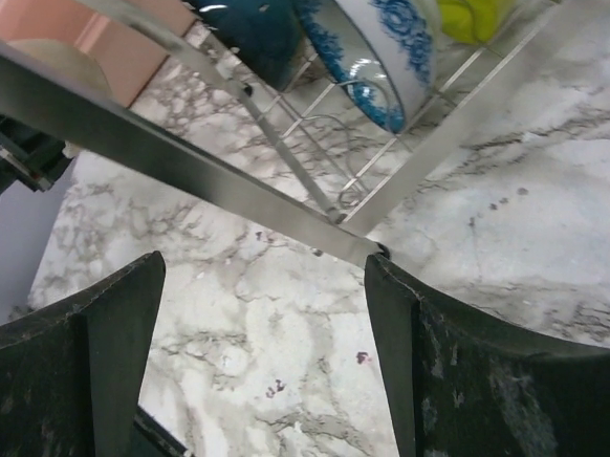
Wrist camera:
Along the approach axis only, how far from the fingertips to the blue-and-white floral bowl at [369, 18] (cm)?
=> Estimated 12.5 cm.
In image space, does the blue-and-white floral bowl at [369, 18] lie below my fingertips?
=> No.
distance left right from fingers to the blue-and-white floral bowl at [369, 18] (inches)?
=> Should be 2.1 in right.
